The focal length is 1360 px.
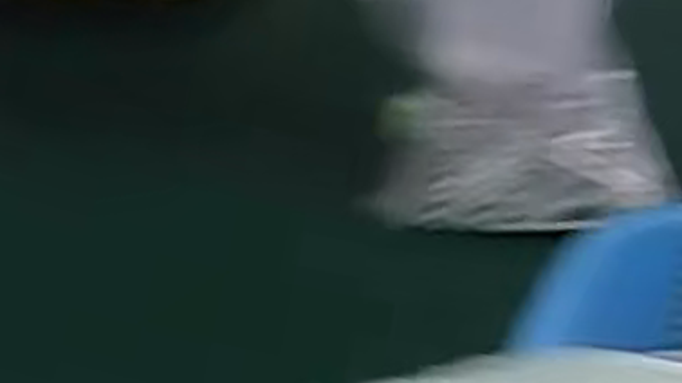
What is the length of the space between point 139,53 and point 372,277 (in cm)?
27.6

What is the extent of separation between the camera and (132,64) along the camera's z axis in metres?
1.074

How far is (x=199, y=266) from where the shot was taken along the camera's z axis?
1.142m

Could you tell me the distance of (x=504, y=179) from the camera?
669 mm

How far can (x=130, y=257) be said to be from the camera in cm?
111.6

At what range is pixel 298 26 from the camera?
1.107 m

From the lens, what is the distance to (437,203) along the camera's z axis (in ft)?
2.208

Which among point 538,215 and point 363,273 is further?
point 363,273

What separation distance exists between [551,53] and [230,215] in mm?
483

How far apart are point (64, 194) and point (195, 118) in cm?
12.0

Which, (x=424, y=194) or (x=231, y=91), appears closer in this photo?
(x=424, y=194)

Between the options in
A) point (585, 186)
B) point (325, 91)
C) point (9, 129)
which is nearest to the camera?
point (585, 186)

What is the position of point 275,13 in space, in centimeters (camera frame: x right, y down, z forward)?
(-5.2, -14.3, 110.0)

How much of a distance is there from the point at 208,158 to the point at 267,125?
0.057 metres

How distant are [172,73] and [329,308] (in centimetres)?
24.4

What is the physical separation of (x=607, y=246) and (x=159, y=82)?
0.595 m

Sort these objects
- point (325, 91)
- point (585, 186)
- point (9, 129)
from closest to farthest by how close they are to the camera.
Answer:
point (585, 186), point (9, 129), point (325, 91)

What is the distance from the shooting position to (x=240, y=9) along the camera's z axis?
3.565 feet

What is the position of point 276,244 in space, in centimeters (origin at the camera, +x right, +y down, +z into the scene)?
(-5.3, 4.5, 115.9)

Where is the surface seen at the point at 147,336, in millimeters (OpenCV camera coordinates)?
(-157, 119, 1134)

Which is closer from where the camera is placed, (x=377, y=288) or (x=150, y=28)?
(x=150, y=28)

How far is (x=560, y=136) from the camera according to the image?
66.7cm

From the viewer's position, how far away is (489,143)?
2.202 feet
